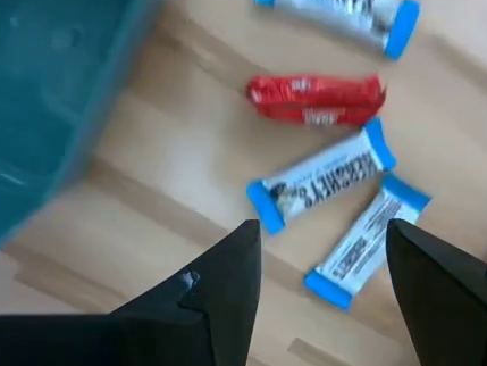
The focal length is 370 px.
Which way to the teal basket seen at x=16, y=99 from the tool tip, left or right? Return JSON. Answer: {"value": "left"}
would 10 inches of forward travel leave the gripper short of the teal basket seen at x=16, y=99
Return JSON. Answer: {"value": false}
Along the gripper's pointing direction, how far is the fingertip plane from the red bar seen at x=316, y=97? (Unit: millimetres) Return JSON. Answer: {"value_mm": 118}
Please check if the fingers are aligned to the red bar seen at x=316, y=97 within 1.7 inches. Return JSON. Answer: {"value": true}
